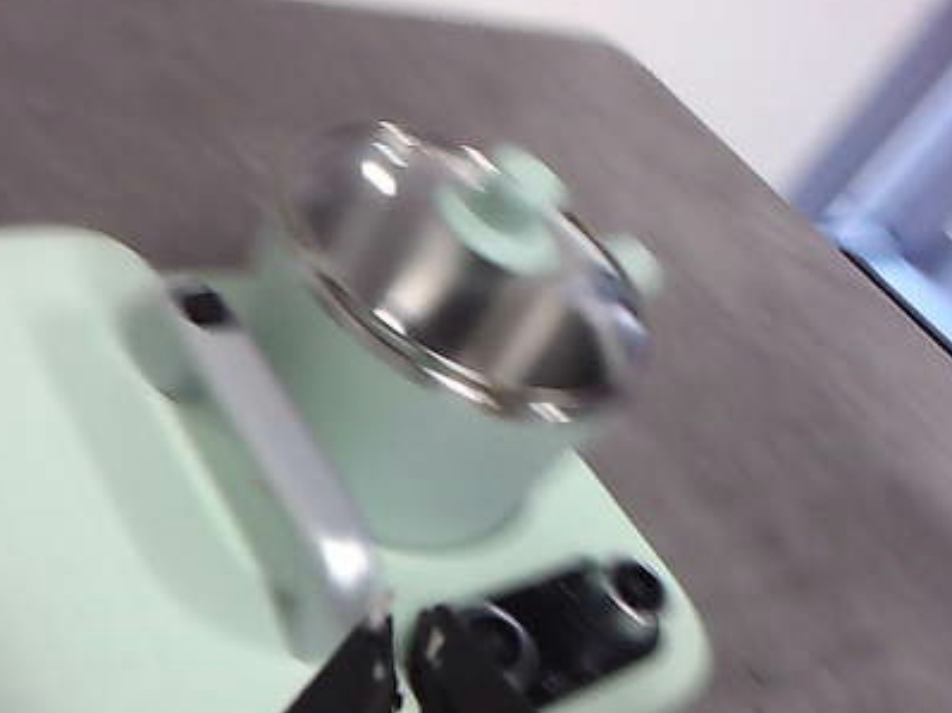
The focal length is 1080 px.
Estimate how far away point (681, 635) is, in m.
0.457
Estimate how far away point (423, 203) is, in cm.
43.8
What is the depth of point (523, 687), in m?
0.393
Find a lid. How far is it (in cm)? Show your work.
Location: (444, 251)
Edge pixels: (315, 164), (632, 368)
Span in pixels = √((632 − 315)² + (368 − 164)²) = 377 px
Real span ≈ 14.6 cm
Distance = focal length × real span ÷ span in pixels = 1080 × 14.6 ÷ 377 = 41.8 cm
